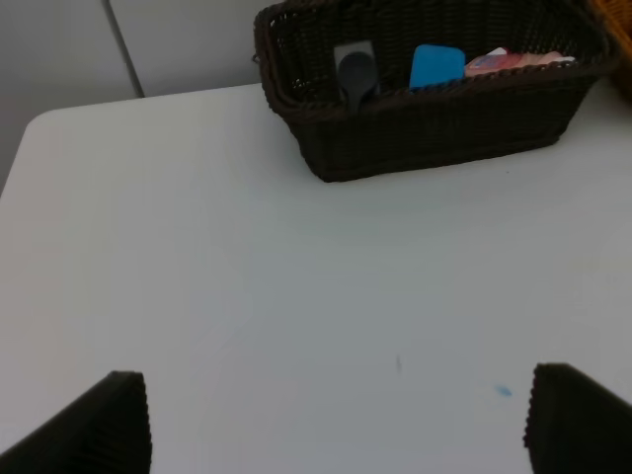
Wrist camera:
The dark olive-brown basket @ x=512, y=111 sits seventeen inches from the gripper's fingertips.
